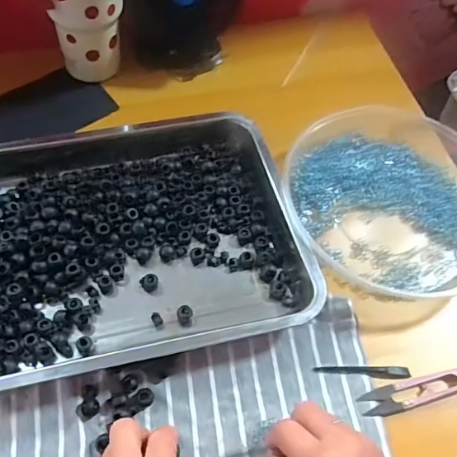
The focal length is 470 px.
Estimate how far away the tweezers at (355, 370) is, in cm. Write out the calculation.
Edge pixels: (315, 372), (410, 373)
True span parallel to the image plane ≈ 8.7 cm
Span in the image = sqrt((410 - 315)^2 + (373 - 372)^2) = 95 px
Distance = focal length * true span / span in the image = 470 * 8.7 / 95 = 43.0 cm
